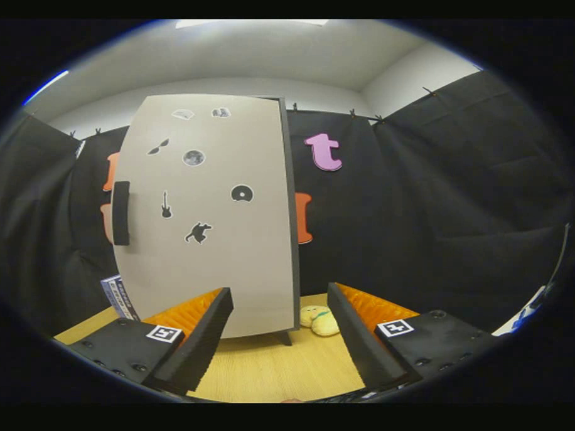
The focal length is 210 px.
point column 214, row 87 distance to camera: 144.4 centimeters.
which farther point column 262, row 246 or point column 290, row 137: Point column 290, row 137.
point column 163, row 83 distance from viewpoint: 131.8 centimeters.
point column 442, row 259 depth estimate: 92.4 centimeters.
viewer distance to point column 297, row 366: 41.3 centimeters.
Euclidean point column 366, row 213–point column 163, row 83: 225.2 centimeters.
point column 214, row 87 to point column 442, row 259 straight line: 231.9 centimeters.
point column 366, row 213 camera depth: 119.6 centimeters.
